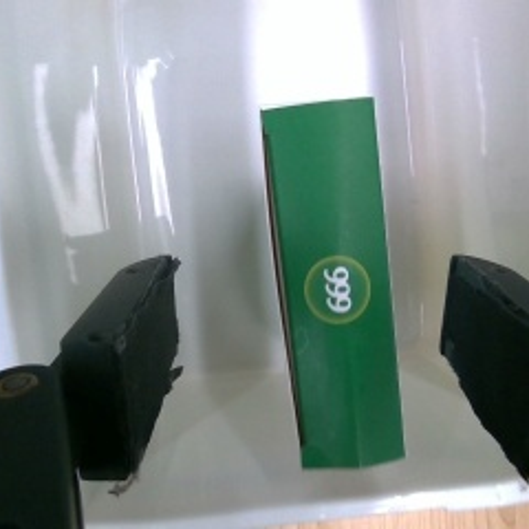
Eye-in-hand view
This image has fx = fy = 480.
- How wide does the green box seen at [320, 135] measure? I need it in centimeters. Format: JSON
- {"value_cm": 2.6}
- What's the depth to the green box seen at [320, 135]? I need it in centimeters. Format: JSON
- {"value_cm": 11.5}
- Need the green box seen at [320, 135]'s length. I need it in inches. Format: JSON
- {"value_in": 3.5}
